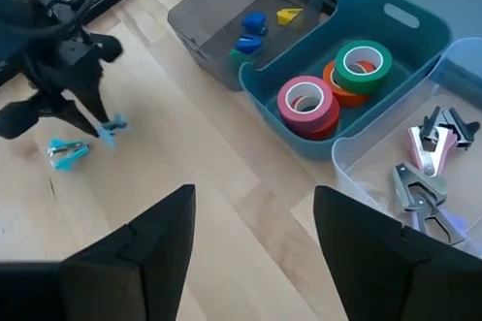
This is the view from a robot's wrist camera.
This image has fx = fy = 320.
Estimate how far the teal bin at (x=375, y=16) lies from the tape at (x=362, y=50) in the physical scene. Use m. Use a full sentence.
The segment joining the tape at (x=362, y=50) and the teal bin at (x=375, y=16) has a length of 0.057m.
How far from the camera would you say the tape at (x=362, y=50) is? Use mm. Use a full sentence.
In this image, the depth of the tape at (x=362, y=50) is roughly 372mm.
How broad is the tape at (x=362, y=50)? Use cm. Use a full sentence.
Side to side, the width of the tape at (x=362, y=50) is about 5.9cm.
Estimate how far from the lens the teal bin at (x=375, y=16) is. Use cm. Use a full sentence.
The camera sees the teal bin at (x=375, y=16) at a depth of 39.0cm.
